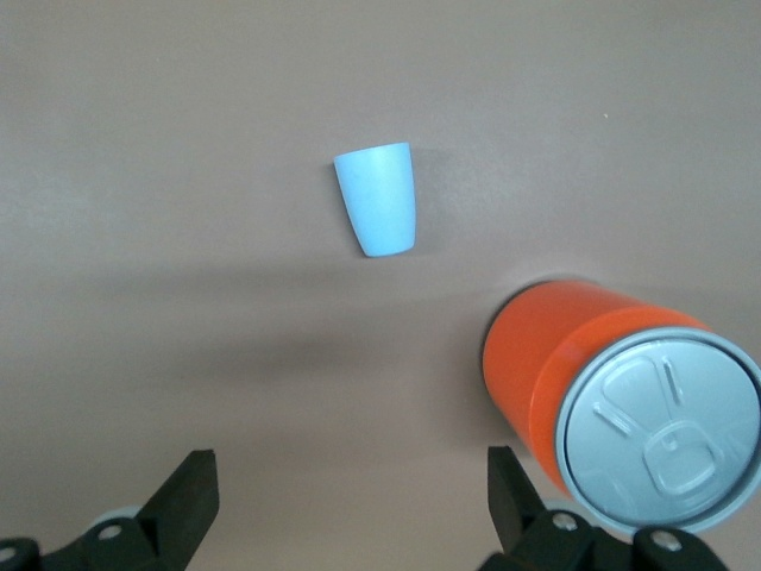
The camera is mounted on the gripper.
Tell me if the cup would slide into a 0.11 m opening without touching the sides. True or false? -> True.
Estimate the actual length of the cup. [metres] -> 0.107 m.
Which has the larger depth value, the can or the cup? -> The cup.
